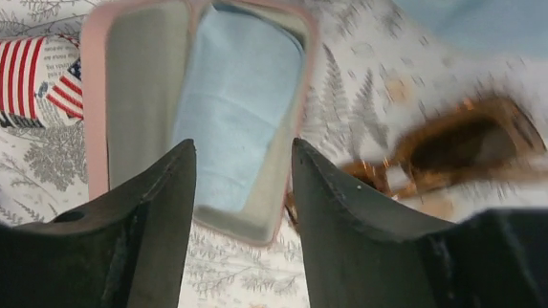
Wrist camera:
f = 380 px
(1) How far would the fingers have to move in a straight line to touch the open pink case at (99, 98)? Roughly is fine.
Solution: 66 mm
